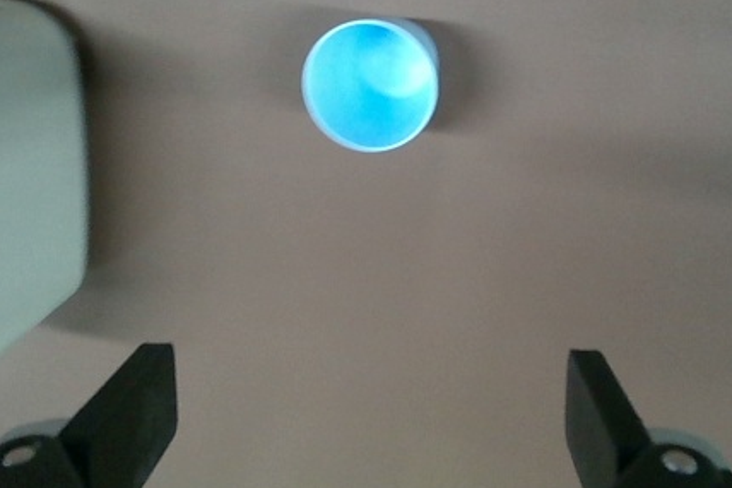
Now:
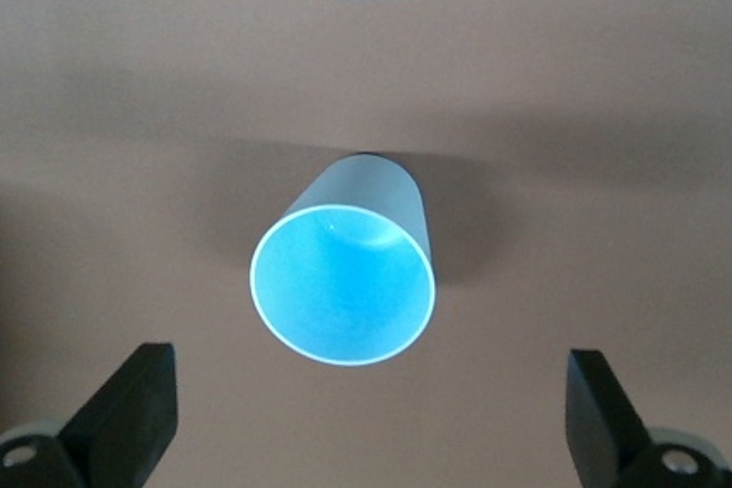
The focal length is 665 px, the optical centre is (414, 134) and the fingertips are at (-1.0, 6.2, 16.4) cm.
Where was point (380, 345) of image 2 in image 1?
[395, 136]
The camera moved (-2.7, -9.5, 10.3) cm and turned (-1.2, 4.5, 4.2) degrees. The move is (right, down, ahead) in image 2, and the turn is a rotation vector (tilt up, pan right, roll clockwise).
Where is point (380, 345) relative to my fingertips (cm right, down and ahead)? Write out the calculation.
Match in image 1: (395, 136)
Lens distortion: small
With the camera's turn undone = (395, 136) rotated by (1.2, -4.5, -4.2) degrees = (342, 125)
Disparity in y = 125 - 345 = -220 px
Pixels from centre = 125 - 134 = -9 px
Depth = (focal length * move down - pixels from centre * move ahead) / disparity = (665 * (-9.5) - (-9) * 10.3) / (-220) = (-6317.5 - (-92.7)) / (-220) = -6224.8 / (-220) = 28.3 cm
Right of the camera = (x - centre x) * depth / focal length = (380 - 414) * 28.3 / 665 = -1.4 cm
Down from the camera = (y - centre y) * depth / focal length = (345 - 134) * 28.3 / 665 = 9.0 cm
From the fingertips = (right, down, depth) - fingertips = (-1.4, 9.0, 28.3) - (-1.0, 6.2, 16.4) = (-0.4, 2.8, 11.9) cm
Between the fingers? no
